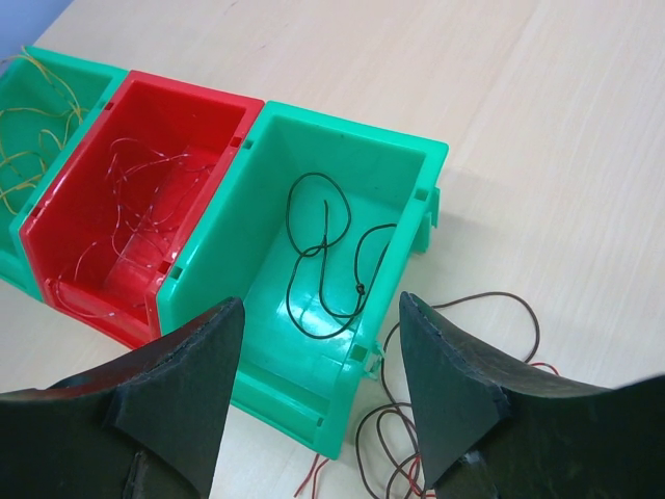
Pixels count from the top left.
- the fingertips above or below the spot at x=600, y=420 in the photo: Above.
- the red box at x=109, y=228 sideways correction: Left 16.7 centimetres.
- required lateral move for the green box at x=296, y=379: Left.
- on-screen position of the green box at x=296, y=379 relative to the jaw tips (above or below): Below.
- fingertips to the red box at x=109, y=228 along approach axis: 13.6 centimetres.
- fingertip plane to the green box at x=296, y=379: 2.8 centimetres.
